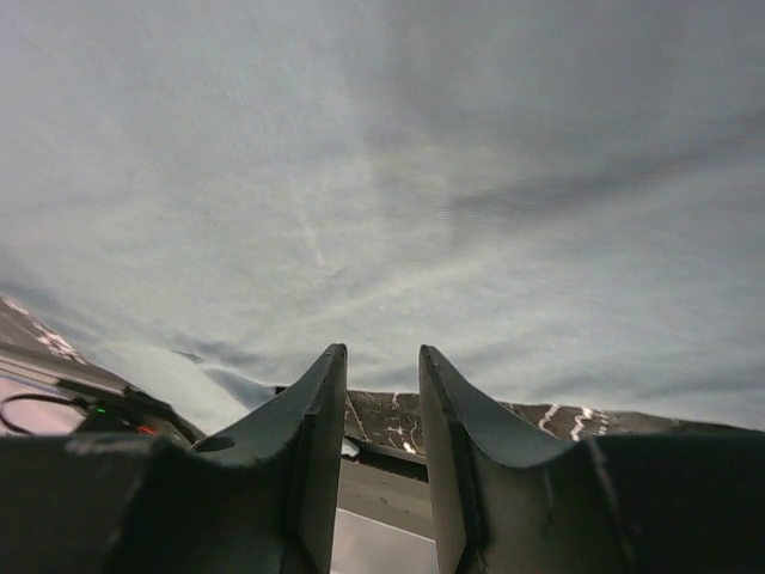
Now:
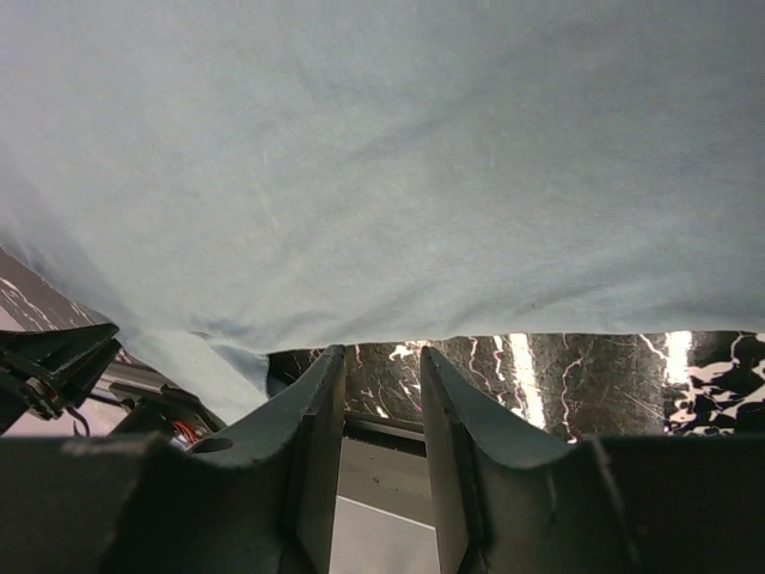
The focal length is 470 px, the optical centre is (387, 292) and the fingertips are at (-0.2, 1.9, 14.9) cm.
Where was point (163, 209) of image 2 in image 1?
[153, 221]
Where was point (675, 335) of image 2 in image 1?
out of view
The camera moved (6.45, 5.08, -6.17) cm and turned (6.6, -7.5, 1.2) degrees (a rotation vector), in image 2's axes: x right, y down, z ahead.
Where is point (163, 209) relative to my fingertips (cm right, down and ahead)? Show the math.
In image 1: (153, 221)
Lens distortion: small
Without the rotation = (153, 221) rotated by (-6.6, 7.5, -1.2) degrees = (227, 282)
Shift in y = 282 - 209 = 73 px
Pixels from centre = 282 - 292 = -10 px
Depth = (focal length * move down - pixels from centre * move ahead) / shift = (470 * 5.08 - (-10) * (-6.17)) / 73 = (2387.6 - 61.7) / 73 = 2325.9 / 73 = 31.9 cm
Right of the camera ~ -15.4 cm
Down from the camera ~ -5.6 cm
From the fingertips = (right, down, depth) - fingertips = (-15.4, -5.6, 31.9) - (-0.2, 1.9, 14.9) = (-15.2, -7.5, 17.0) cm
Would closing now pinch that exact spot? no
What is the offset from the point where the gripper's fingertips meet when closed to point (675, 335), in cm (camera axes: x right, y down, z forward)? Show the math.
In image 1: out of view, so can't triangulate
Estimated depth ~ 20.6 cm
Right of the camera ~ 12.8 cm
Down from the camera ~ 1.9 cm
From the fingertips = (right, down, depth) - fingertips = (12.8, 1.9, 20.6) - (-0.2, 1.9, 14.9) = (13.0, 0.0, 5.7) cm
Would closing now pinch that exact spot? no
